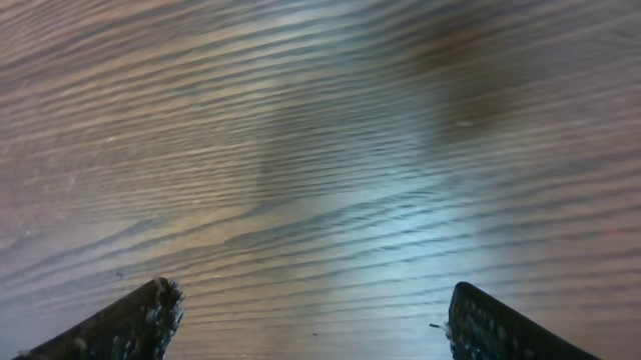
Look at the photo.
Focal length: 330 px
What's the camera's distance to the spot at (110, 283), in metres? About 0.213 m
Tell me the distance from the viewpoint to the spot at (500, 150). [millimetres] About 120 mm
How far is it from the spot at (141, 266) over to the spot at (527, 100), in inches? About 8.5 in
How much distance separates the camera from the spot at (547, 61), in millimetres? About 104 mm
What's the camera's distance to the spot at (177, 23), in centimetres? About 12.3 cm
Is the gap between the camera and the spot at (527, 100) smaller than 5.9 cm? No
